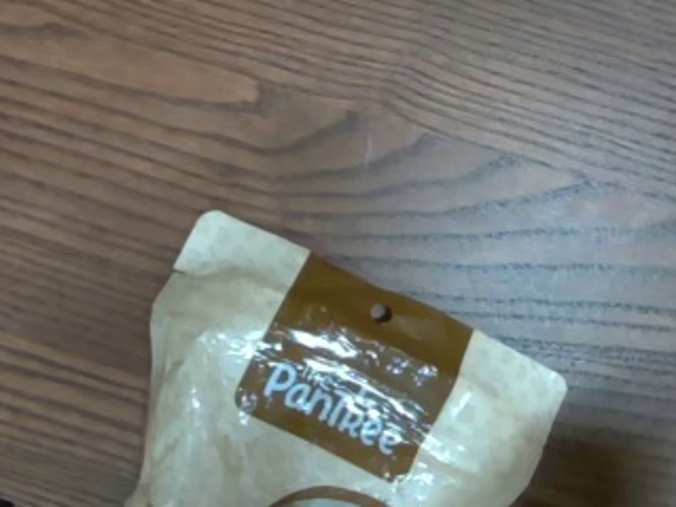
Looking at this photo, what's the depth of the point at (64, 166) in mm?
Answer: 273 mm
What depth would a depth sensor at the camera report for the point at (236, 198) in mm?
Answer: 270 mm
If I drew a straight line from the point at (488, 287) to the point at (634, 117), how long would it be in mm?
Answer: 87 mm
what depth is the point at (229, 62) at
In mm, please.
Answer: 273 mm
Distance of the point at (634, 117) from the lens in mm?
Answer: 267 mm
